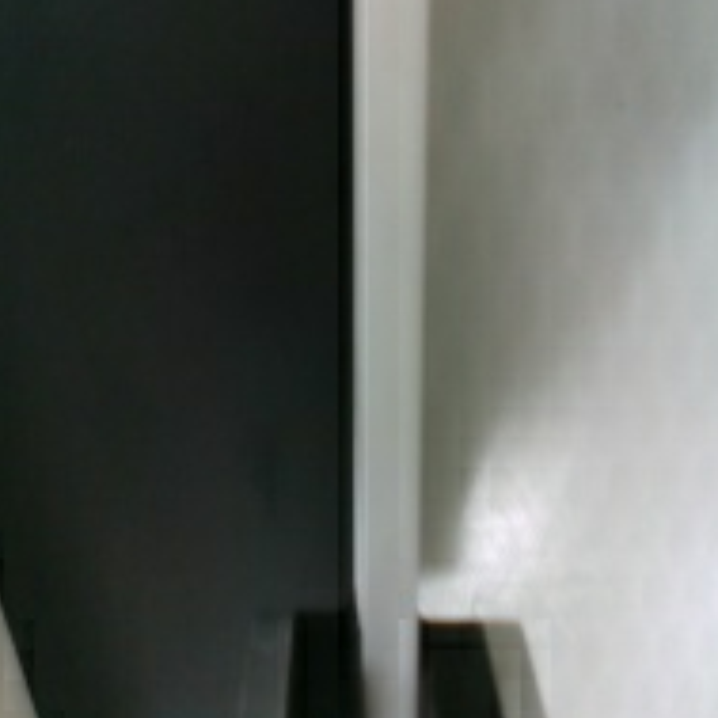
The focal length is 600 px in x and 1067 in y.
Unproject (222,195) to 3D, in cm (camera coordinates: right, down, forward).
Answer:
(-2.7, -1.8, 11.6)

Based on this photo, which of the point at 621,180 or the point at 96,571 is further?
the point at 96,571

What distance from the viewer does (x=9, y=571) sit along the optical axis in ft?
0.440

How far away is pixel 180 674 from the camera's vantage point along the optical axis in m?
0.134

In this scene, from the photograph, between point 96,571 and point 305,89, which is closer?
point 305,89

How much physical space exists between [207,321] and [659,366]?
0.087 meters

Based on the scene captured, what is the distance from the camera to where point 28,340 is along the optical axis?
125 millimetres

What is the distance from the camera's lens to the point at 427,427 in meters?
0.118

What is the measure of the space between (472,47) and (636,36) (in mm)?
28

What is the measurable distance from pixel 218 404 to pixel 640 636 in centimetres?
8.9

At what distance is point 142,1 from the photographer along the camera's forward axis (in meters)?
0.111

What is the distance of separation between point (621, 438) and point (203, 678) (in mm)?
92

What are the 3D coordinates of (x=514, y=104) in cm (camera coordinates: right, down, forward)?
(2.8, -2.6, 10.8)

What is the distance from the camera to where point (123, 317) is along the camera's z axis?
0.400 ft

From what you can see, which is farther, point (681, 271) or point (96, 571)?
point (96, 571)

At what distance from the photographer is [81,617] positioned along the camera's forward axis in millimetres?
134

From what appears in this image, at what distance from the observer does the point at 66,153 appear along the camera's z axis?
4.62 inches

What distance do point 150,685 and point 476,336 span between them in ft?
0.278

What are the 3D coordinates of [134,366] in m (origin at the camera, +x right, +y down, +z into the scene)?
(-0.046, 0.001, 0.123)

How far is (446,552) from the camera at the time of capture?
0.402ft
